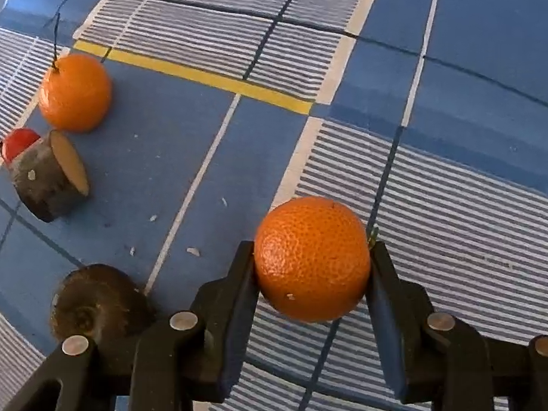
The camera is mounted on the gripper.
Q: With view-space z negative in front of the camera, would the small red fruit at (18, 138) or the orange at (313, 263) have a z of greater magnitude? Answer the small red fruit at (18, 138) or the orange at (313, 263).
A: the small red fruit
Q: With only leftward moves allowed in the camera's view, which of the small red fruit at (18, 138) or the orange at (313, 263) should be moved to close the gap between them?
A: the orange
Q: Suppose a bug flipped the camera feed horizontally. Would the small red fruit at (18, 138) then show up to the left or right of the orange at (313, 263)?
A: right
Q: In a depth image where larger numbers mean farther from the camera, which would have the larger value, the small red fruit at (18, 138) or the orange at (313, 263)?
A: the small red fruit
